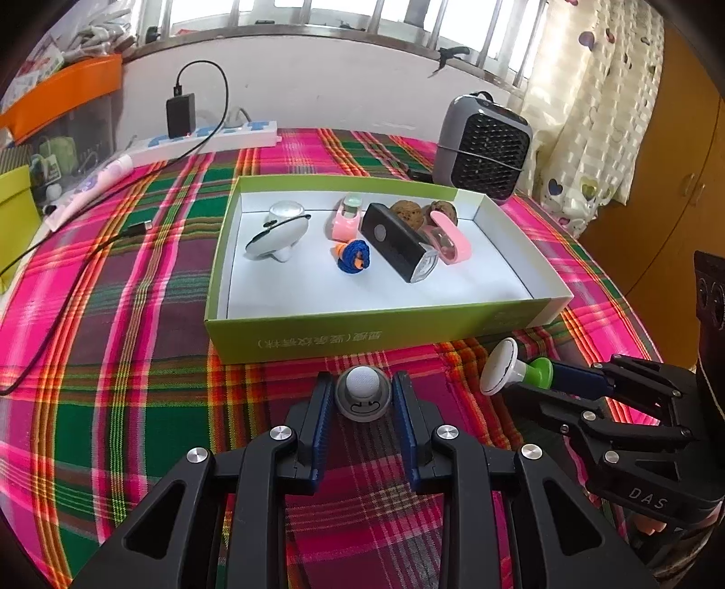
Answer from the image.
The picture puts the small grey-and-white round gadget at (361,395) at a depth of 10 cm.
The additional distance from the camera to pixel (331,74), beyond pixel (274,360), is 27 cm.
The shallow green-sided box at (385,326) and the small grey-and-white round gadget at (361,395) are 4 cm apart.
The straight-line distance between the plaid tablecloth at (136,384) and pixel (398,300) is 17 cm.
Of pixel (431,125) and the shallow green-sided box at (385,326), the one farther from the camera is pixel (431,125).
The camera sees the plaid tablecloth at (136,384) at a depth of 11 cm.
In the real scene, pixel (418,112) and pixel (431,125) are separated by 5 cm, point to point.
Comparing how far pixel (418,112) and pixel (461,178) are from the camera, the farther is pixel (418,112).
